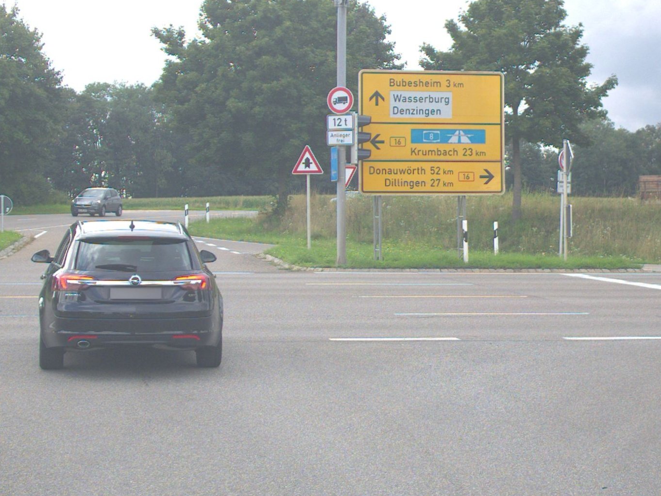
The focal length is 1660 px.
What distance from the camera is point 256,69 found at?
67378 millimetres

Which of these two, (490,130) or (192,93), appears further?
(192,93)

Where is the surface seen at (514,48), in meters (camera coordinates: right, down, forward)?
(5.93, -6.40, 53.58)

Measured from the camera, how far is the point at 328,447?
459 inches

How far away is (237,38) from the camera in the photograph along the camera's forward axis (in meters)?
66.5

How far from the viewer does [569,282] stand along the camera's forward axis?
32756 millimetres

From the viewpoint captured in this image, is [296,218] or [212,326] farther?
[296,218]

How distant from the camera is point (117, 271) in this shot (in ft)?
51.4

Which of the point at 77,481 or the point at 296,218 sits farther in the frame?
the point at 296,218

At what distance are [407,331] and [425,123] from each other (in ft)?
55.4

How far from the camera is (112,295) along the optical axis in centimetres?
1574

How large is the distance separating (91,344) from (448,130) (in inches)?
914

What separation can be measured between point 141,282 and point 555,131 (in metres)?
39.3

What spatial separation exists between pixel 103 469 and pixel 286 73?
56223 mm

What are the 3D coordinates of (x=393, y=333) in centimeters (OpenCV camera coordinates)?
(80, 109, 2118)

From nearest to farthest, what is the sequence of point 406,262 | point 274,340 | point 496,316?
point 274,340
point 496,316
point 406,262

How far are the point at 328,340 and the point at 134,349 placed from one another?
4.21m

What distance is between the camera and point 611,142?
55.0 meters

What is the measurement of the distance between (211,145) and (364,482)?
193ft

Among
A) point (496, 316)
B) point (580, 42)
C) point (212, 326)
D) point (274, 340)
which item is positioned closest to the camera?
point (212, 326)

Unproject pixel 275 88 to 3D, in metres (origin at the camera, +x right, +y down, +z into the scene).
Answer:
(-2.17, -6.28, 65.86)

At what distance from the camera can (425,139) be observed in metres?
37.9

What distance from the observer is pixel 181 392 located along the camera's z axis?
1493 cm
